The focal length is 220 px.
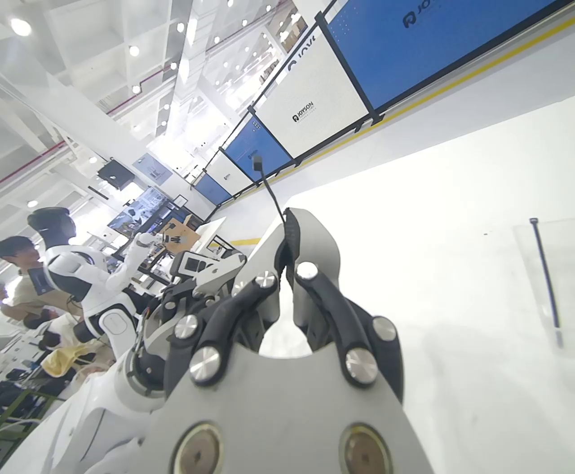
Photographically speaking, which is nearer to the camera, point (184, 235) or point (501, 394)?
point (501, 394)

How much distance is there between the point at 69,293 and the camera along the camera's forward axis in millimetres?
1229

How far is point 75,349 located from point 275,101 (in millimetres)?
3285

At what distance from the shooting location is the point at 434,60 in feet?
5.547

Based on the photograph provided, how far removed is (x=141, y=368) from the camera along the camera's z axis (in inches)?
7.84

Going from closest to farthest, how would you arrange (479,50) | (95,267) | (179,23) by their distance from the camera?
1. (95,267)
2. (479,50)
3. (179,23)

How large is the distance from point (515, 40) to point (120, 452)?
268.9 centimetres

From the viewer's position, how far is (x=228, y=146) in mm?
3567

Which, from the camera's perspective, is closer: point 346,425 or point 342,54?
point 346,425

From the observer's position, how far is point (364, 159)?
1.915m

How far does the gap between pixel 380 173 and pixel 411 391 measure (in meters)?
0.385

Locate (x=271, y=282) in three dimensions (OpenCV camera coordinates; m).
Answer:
(-0.008, 0.023, 0.082)

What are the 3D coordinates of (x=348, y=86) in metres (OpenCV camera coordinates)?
(0.594, -1.454, 2.095)

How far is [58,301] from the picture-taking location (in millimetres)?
1280

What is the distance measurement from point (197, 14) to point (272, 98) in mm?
3511

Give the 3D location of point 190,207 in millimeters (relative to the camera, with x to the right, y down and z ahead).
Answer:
(-2405, -459, 4811)

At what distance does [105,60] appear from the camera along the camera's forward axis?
4053 mm

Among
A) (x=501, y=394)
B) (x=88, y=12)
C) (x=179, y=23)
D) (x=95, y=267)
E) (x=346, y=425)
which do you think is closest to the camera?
(x=346, y=425)

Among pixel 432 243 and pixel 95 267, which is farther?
pixel 95 267

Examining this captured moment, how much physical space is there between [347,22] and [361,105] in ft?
2.284

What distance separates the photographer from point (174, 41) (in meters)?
4.499

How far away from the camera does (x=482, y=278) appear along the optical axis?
8.19 inches

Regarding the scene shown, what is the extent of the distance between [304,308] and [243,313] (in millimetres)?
26
